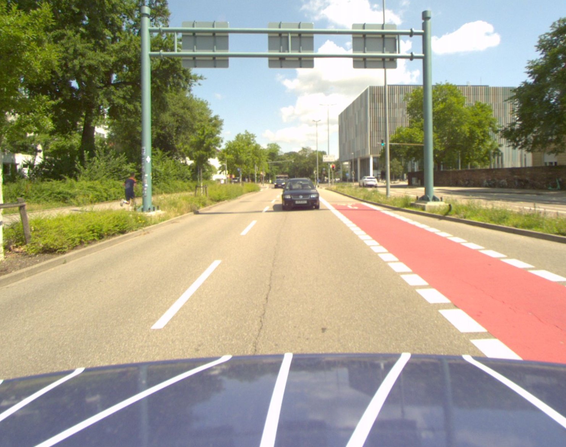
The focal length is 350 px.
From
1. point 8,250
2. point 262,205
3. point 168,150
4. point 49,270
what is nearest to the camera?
point 49,270

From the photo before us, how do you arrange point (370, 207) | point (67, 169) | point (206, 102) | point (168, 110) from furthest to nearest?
point (206, 102) → point (168, 110) → point (67, 169) → point (370, 207)

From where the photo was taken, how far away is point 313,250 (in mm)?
7882

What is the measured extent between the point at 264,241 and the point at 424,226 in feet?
16.1

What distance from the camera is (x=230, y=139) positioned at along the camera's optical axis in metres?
77.0

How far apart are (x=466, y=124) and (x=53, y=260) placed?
166ft

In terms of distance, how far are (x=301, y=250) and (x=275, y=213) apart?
8.10 m

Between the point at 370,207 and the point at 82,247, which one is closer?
the point at 82,247

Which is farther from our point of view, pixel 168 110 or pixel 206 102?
pixel 206 102

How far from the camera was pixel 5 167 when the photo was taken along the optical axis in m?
33.6

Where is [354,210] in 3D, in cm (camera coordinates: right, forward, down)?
(321, 1558, -60)

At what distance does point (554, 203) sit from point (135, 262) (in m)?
23.2

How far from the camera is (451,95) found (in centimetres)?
4912

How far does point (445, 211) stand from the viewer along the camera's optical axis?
11.4m

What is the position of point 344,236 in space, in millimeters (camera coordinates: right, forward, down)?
(1634, 9427, 314)

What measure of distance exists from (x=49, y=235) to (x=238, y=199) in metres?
18.8

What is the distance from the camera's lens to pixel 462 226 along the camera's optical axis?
9.96 metres

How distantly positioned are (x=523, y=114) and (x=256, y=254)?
96.5ft

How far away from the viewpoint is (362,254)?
7.34 metres

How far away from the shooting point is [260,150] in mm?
78540

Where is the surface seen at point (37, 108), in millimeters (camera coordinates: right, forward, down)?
(-4840, 6693, -2280)

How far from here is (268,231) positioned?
1083 cm

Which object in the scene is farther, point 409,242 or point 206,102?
point 206,102
